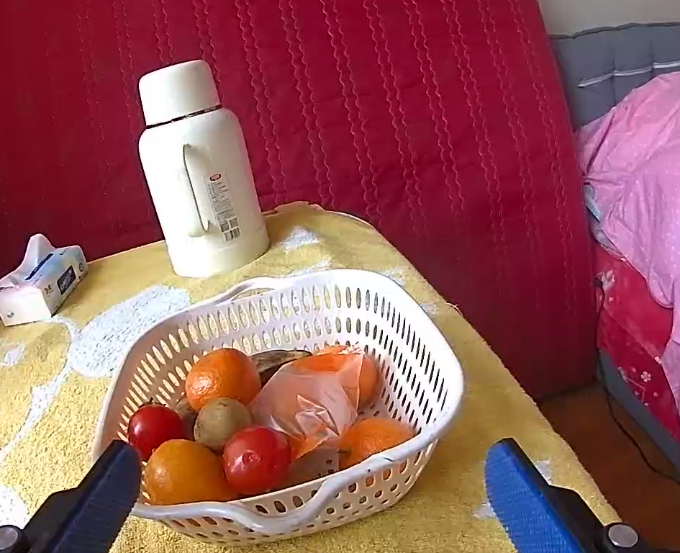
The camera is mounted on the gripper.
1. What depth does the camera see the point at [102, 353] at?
Estimated at 36.6 cm.
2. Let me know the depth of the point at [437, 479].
Looks like 20.7 cm.
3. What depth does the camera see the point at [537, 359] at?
Somewhere near 113.7 cm.
